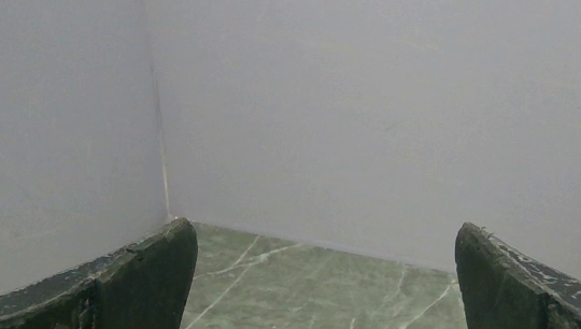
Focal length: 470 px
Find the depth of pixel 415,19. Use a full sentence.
The depth at pixel 415,19 is 51.5 cm.
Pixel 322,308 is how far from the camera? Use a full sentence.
From where the picture was taken, pixel 322,308 is about 61.6 cm away.
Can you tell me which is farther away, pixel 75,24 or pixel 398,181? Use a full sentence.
Of the pair pixel 75,24 and pixel 398,181, the one farther out is pixel 398,181.
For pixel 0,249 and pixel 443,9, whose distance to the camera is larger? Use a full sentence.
Between pixel 0,249 and pixel 443,9, the one lying at greater depth is pixel 443,9.
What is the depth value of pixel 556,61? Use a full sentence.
The camera sees pixel 556,61 at a depth of 49.3 cm.
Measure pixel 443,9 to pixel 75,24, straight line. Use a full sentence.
The estimated distance from pixel 75,24 to pixel 443,9 is 37.7 cm.
